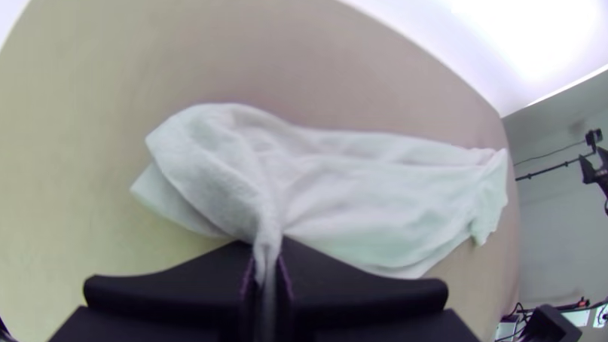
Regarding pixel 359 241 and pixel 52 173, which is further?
pixel 359 241

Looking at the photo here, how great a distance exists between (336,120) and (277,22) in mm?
123

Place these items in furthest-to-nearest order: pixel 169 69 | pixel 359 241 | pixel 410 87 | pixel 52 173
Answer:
pixel 410 87
pixel 359 241
pixel 169 69
pixel 52 173

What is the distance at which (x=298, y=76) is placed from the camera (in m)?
0.239

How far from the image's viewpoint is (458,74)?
54.5 centimetres

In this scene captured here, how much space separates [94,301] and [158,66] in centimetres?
18.7

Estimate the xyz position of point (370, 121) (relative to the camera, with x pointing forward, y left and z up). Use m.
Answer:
(0.279, -0.074, 0.054)

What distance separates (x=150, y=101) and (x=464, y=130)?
530 mm

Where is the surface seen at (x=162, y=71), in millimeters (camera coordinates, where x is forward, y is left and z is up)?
(168, 106, 78)

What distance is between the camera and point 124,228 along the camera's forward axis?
13.2cm

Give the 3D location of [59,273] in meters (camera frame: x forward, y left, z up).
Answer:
(0.098, 0.150, -0.067)

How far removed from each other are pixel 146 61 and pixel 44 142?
10.1 cm

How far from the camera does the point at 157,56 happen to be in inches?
6.61

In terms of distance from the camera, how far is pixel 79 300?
10.2 centimetres

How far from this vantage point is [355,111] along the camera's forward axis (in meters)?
0.270

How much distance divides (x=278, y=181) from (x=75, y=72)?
0.180 metres

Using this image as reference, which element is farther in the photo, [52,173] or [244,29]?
[244,29]

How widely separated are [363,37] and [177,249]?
0.342m

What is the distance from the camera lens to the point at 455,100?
467 mm

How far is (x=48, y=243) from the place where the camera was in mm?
99

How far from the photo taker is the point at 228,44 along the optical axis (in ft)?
0.676

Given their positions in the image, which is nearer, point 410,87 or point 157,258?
point 157,258

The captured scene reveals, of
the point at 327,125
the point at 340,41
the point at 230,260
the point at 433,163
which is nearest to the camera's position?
the point at 230,260
